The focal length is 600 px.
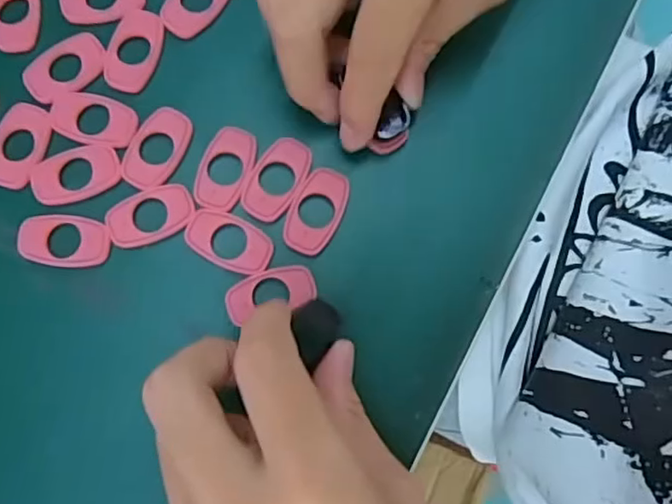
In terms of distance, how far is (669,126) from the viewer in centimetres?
34.9

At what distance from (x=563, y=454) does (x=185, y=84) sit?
25.6cm

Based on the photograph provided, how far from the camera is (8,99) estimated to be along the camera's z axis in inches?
8.70

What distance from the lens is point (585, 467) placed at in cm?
30.5

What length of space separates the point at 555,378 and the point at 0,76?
0.987 ft

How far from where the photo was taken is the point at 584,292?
1.117ft

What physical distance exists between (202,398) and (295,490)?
3.7 centimetres

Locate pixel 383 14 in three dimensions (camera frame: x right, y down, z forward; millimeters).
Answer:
(14, -72, 183)

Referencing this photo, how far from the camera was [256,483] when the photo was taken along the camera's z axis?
14.2 cm

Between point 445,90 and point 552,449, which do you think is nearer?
point 445,90

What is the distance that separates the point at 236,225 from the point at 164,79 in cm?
6.5

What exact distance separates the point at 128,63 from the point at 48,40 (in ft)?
0.109

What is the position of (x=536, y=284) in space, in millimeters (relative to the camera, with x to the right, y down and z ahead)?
(114, 18, 350)

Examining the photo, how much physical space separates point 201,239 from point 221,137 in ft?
0.130

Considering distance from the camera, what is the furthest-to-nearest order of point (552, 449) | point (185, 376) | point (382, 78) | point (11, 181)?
point (552, 449) → point (11, 181) → point (382, 78) → point (185, 376)

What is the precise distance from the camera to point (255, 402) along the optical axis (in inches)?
6.04

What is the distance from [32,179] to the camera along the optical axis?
0.214 m

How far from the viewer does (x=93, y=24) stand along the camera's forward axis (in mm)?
229

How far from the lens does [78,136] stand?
0.719 ft

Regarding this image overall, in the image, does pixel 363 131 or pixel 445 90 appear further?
pixel 445 90

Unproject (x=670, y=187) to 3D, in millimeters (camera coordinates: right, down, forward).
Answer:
(184, -36, 342)

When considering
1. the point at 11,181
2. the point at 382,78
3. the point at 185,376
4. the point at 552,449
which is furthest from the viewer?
the point at 552,449
